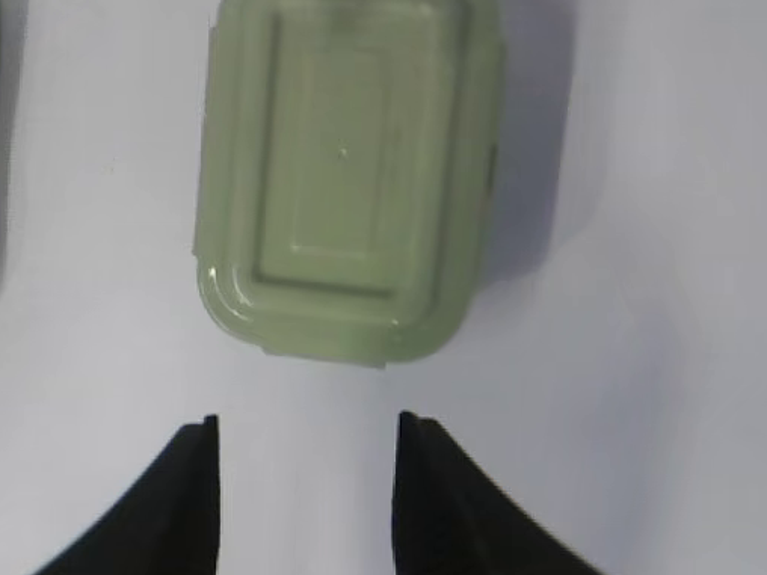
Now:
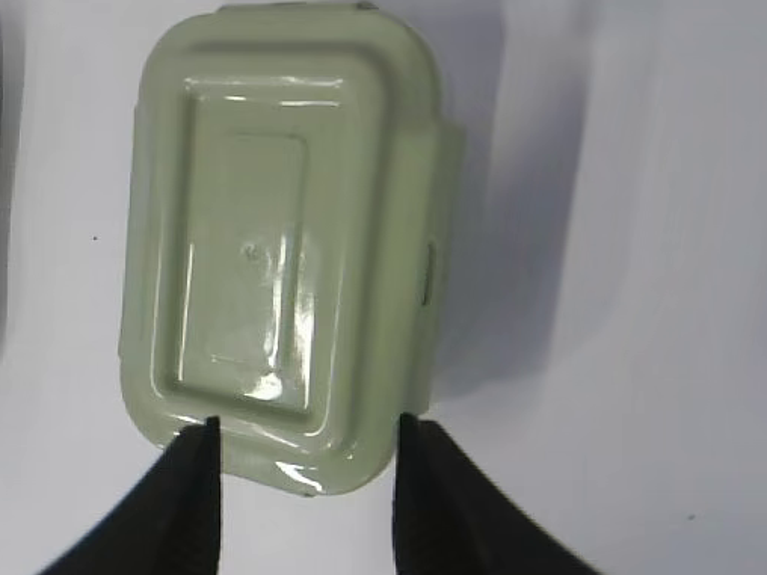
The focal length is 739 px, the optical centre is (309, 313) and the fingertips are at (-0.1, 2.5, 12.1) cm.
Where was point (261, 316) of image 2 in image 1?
[348, 210]
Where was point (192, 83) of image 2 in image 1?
[280, 3]
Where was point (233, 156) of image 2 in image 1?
[319, 70]
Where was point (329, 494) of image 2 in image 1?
[406, 360]
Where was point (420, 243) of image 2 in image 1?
[486, 145]
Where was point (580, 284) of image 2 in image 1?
[576, 184]
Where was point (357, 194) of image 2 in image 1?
[438, 101]
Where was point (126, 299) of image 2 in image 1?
[205, 203]
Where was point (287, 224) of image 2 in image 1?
[373, 130]
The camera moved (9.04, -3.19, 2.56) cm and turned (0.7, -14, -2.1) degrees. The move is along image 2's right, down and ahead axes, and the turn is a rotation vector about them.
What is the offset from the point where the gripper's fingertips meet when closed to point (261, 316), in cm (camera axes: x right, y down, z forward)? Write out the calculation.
Match in image 1: (348, 210)
Lens distortion: small
Corrected for the turn = (348, 210) rotated by (-0.7, 14, 2.1) degrees = (539, 220)
Parallax in x = 539 - 261 = 278 px
Pixels from centre = 539 - 309 = 230 px
Depth = (focal length × move right - pixels from centre × move ahead) / parallax = (739 × 9.04 - 230 × 2.56) / 278 = (6680.56 - 588.8) / 278 = 6091.76 / 278 = 21.9 cm
Right of the camera = (x - centre x) × depth / focal length = (261 - 309) × 21.9 / 739 = -1.4 cm
Down from the camera = (y - centre y) × depth / focal length = (316 - 313) × 21.9 / 739 = 0.1 cm
From the fingertips = (right, down, depth) - fingertips = (-1.4, 0.1, 21.9) - (-0.1, 2.5, 12.1) = (-1.3, -2.4, 9.8) cm
Between the fingers? no
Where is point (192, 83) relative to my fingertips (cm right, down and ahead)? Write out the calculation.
Match in image 1: (280, 3)
Lens distortion: small
Corrected for the turn = (280, 3) rotated by (-0.7, 14, 2.1) degrees = (474, 9)
Parallax in x = 474 - 192 = 282 px
Pixels from centre = 474 - 309 = 165 px
Depth = (focal length × move right - pixels from centre × move ahead) / parallax = (739 × 9.04 - 165 × 2.56) / 282 = (6680.56 - 422.4) / 282 = 6258.16 / 282 = 22.2 cm
Right of the camera = (x - centre x) × depth / focal length = (192 - 309) × 22.2 / 739 = -3.5 cm
Down from the camera = (y - centre y) × depth / focal length = (83 - 313) × 22.2 / 739 = -6.9 cm
From the fingertips = (right, down, depth) - fingertips = (-3.5, -6.9, 22.2) - (-0.1, 2.5, 12.1) = (-3.4, -9.4, 10.1) cm
Between the fingers? no
